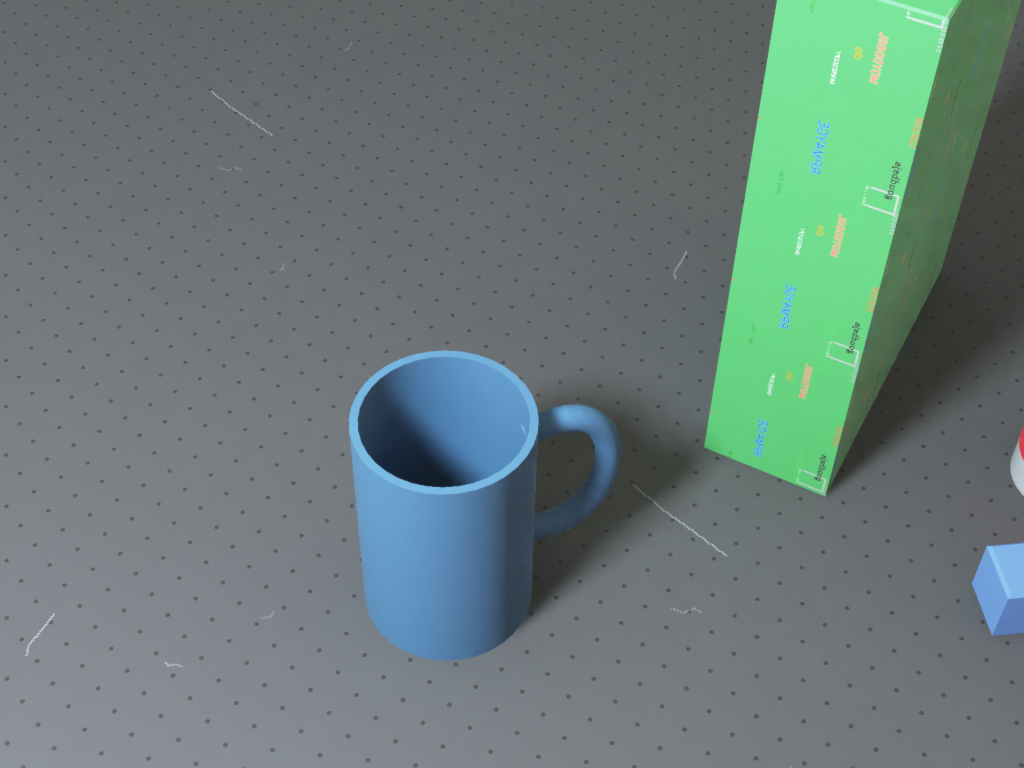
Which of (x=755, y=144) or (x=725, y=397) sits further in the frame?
(x=725, y=397)

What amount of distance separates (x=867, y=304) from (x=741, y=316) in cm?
5.4

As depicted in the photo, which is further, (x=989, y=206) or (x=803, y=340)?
(x=989, y=206)

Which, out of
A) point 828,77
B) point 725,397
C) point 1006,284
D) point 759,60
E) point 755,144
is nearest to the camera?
point 828,77

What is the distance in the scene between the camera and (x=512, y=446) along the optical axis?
1.928 feet

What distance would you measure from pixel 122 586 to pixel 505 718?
0.16 metres

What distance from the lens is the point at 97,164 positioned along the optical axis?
793 mm

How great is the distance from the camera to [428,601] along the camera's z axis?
57.6cm

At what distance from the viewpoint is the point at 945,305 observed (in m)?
0.74

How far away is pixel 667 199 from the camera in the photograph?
0.78 m

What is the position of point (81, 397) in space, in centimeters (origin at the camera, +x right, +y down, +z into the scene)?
(-18.6, 0.6, 69.0)

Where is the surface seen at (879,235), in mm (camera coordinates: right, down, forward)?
(128, -52, 553)

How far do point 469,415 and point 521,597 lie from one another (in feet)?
0.24

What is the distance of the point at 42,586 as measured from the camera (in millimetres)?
624

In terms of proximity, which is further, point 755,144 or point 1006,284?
point 1006,284

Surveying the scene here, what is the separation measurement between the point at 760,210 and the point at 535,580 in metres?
0.17

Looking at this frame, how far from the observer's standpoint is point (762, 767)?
1.890 feet

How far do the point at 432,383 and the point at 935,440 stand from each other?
0.23 metres

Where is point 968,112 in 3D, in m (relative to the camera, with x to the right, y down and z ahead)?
(0.177, -0.105, 0.617)

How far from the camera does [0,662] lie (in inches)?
23.65

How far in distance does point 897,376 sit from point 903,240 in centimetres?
13.7

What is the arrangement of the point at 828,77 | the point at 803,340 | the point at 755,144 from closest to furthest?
the point at 828,77
the point at 755,144
the point at 803,340

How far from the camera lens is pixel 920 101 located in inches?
20.03
